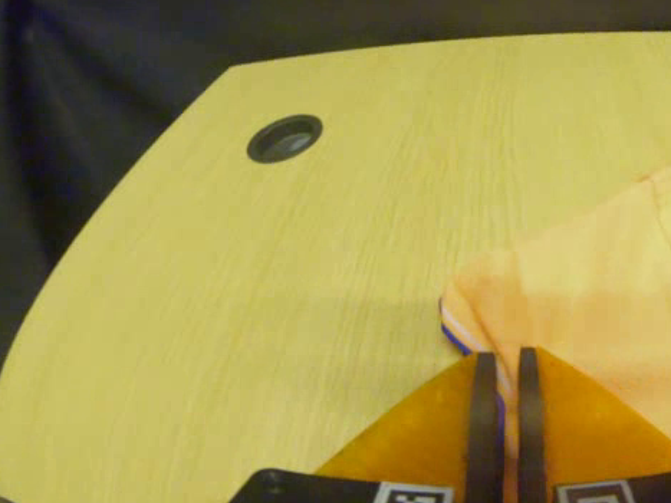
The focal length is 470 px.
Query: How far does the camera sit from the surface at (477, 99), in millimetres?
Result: ~254 mm
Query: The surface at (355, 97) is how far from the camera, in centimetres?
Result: ~30.1 cm
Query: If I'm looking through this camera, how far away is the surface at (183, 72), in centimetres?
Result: ~49.1 cm
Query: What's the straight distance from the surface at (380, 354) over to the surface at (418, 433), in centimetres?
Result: ~5.9 cm
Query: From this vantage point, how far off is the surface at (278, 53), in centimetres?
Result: ~41.9 cm
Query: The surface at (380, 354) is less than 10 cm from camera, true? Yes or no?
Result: no
